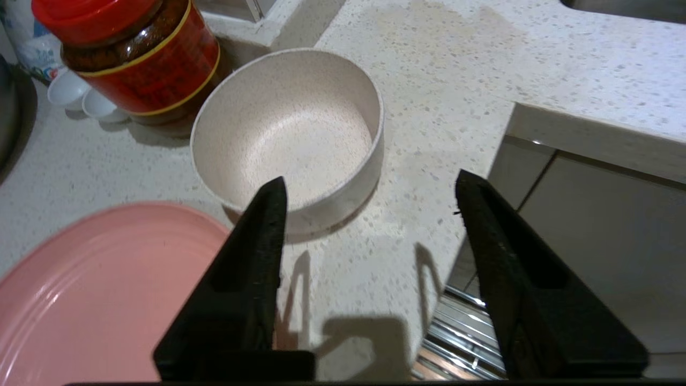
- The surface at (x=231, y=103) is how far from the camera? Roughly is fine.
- 25 cm
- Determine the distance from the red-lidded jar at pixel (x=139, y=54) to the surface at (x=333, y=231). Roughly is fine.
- 17 cm
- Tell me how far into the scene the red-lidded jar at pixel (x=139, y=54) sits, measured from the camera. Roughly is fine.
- 22 cm
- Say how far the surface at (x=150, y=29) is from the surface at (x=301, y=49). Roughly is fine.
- 9 cm
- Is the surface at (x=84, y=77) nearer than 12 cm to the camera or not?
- no
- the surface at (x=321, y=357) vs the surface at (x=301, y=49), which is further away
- the surface at (x=301, y=49)
